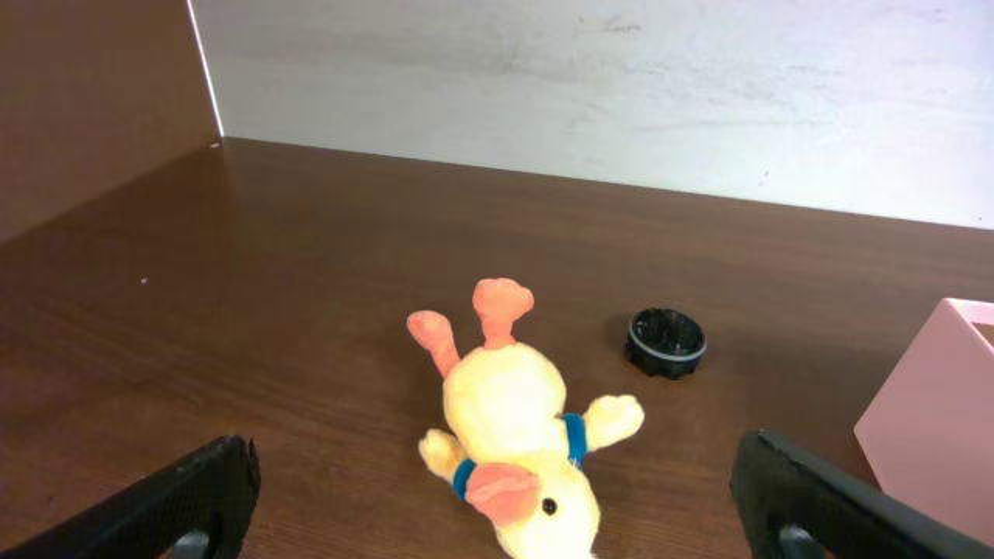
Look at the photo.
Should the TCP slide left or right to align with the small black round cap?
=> right
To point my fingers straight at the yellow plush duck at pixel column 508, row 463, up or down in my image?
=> I'd say down.
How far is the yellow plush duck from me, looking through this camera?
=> 23.6 centimeters, roughly.
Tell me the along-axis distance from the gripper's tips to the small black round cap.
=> 22.6 centimeters along the approach axis.
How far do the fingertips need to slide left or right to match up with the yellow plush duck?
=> That's 0.5 centimeters to the right.
